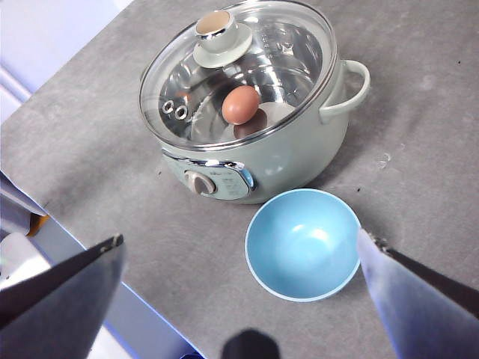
1. I need the approach-axis distance from the fingertips to the egg at (242, 101).
320 mm
2. need to line up on the egg at (242, 101), how much each way
3 mm left, then 9 mm up
3. How much farther forward along the gripper's axis is the bowl at (300, 244) than the fingertips?
222 mm
4. Is the bowl at (300, 244) leftward or rightward of the gripper?
Right
